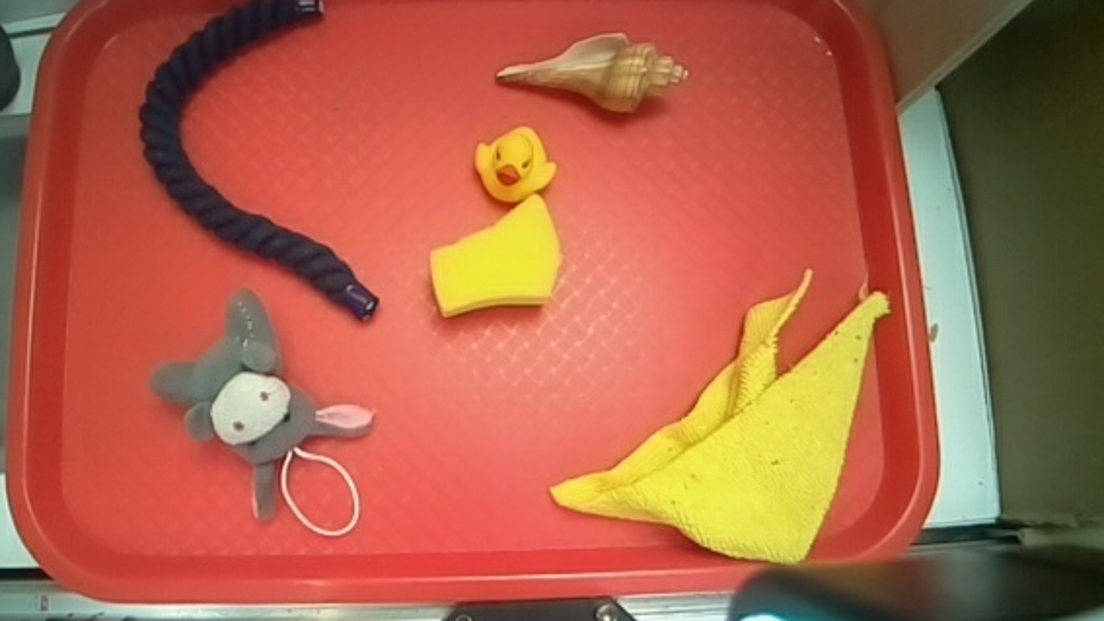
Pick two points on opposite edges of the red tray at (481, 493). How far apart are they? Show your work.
Physical size ≈ 40.4 cm
Opposite edges: (17, 286), (915, 266)
Apparent size = √((915 − 17)² + (286 − 266)²) = 898 px
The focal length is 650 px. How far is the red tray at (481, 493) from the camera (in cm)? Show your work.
Depth = focal length × physical size / apparent size = 650 × 40.4 / 898 = 29.2 cm
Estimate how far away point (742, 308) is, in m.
0.289
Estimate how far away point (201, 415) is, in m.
0.257
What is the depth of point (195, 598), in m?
0.266
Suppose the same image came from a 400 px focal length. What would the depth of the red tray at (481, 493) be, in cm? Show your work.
Depth = focal length × physical size / apparent size = 400 × 40.4 / 898 = 18.0 cm
